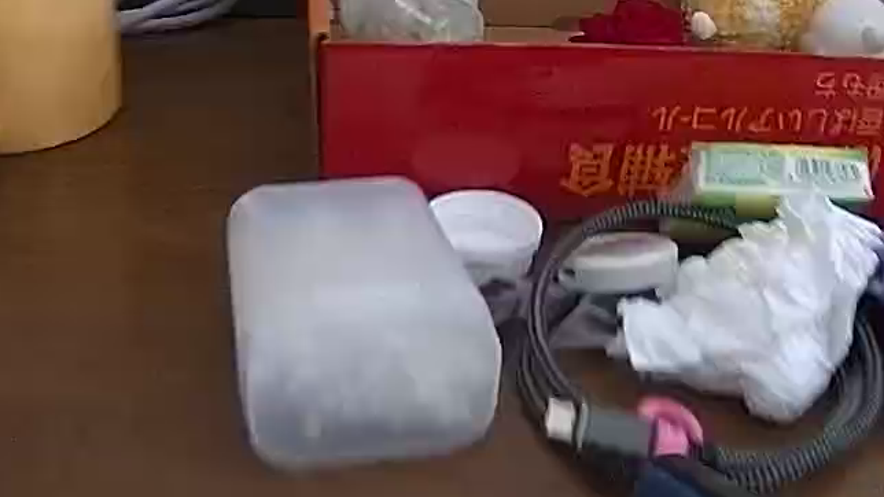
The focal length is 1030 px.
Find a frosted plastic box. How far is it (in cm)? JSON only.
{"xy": [368, 350], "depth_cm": 25.7}
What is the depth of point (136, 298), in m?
0.334
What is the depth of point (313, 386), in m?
0.254
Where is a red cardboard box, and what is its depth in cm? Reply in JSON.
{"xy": [536, 116], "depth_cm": 35.2}
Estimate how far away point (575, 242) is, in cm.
32.2
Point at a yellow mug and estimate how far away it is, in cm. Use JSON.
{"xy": [10, 15], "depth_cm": 40.0}
